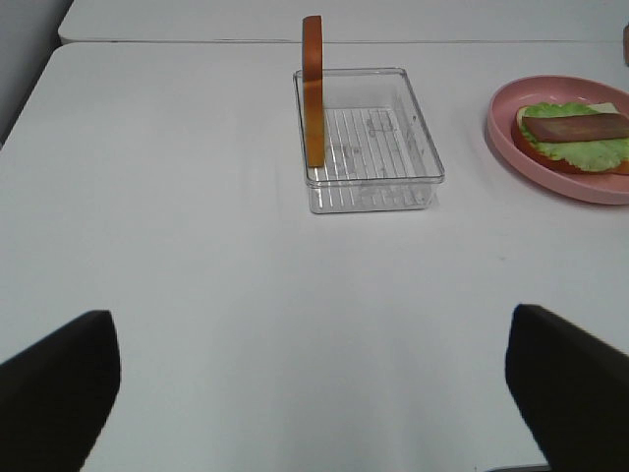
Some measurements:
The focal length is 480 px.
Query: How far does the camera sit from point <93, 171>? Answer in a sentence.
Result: It's about 503 mm away.
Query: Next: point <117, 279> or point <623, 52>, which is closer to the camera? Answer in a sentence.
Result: That's point <117, 279>.
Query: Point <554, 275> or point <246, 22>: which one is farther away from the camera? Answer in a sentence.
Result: That's point <246, 22>.
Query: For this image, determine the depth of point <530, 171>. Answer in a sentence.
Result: The camera is 509 mm from point <530, 171>.
